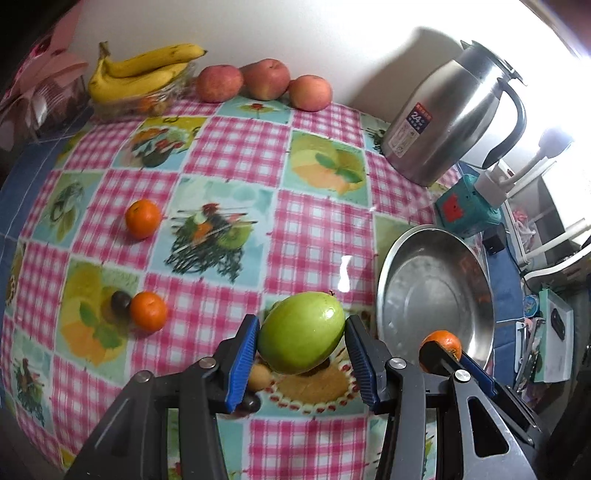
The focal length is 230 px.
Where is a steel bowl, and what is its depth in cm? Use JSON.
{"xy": [435, 292], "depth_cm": 26.8}
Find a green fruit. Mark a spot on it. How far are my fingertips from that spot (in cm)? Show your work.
Where the fingertips would meet: at (299, 318), depth ≈ 13.1 cm
Green fruit: at (300, 332), depth ≈ 9.9 cm
Ahead = object depth - fingertip depth = 9.9 - 13.1 = -3.2 cm
Right of the fingertips ≈ 0.1 cm
Down from the fingertips ≈ -0.2 cm
Distance = √(ahead² + right² + down²) = √((-3.2)² + 0.1² + (-0.2)²) = 3.2 cm
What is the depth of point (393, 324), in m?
0.236
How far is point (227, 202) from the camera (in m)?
0.239
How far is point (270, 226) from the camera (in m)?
0.240
